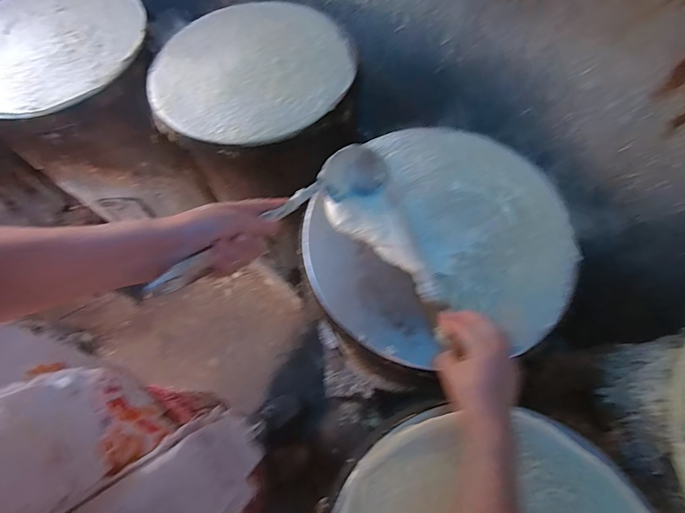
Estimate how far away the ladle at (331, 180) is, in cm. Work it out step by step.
Edge pixels: (144, 286), (386, 166)
Real size ≈ 31.4 cm
Size in the image = √((386 − 144)² + (286 − 166)²) = 270 px
Focal length ≈ 370 px
Depth = focal length × real size / size in the image = 370 × 31.4 / 270 = 43.0 cm
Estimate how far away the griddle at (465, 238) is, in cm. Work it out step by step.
Edge pixels: (301, 249), (580, 249)
Real size ≈ 39.3 cm
Size in the image = 580 − 301 = 279 px
Depth = focal length × real size / size in the image = 370 × 39.3 / 279 = 52.1 cm
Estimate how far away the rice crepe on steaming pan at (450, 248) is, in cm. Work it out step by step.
Edge pixels: (341, 149), (553, 325)
Real size ≈ 39.4 cm
Size in the image = √((553 − 341)² + (325 − 149)²) = 276 px
Depth = focal length × real size / size in the image = 370 × 39.4 / 276 = 52.8 cm
